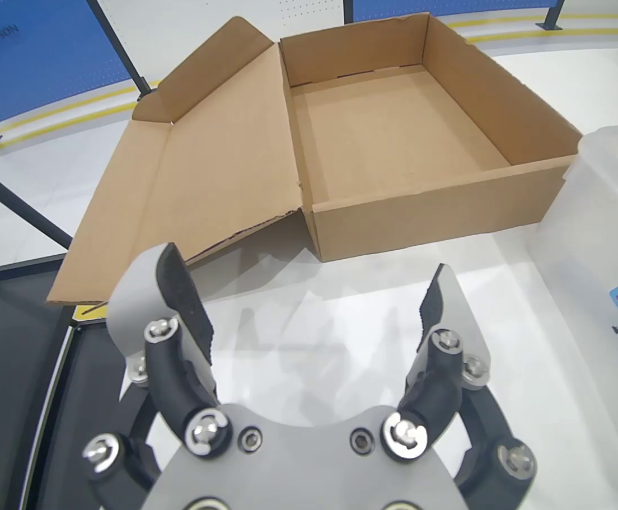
Input: I want to know how far pixel (305, 277) is from the camera. I need it in centimeters. Return JSON.
Output: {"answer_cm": 23.2}
Input: At which pixel can you see an empty cardboard box, and how far away, in centimeters? Return JSON.
Output: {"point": [403, 125], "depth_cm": 32.2}
Input: How far back from the lens is pixel (345, 135)? I need it in centimeters. Return JSON.
Output: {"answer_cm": 32.3}
